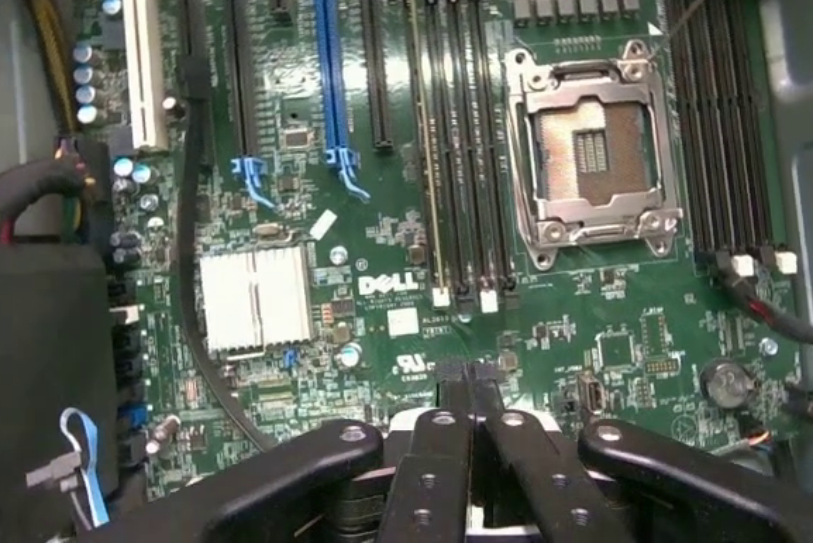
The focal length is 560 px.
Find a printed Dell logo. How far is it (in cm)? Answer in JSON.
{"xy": [386, 282], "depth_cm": 25.2}
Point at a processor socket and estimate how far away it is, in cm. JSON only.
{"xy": [586, 120], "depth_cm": 25.8}
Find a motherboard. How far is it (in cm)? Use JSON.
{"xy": [471, 155], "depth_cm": 25.3}
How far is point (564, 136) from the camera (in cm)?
25.7
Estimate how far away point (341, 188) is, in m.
0.254
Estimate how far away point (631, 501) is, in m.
0.097
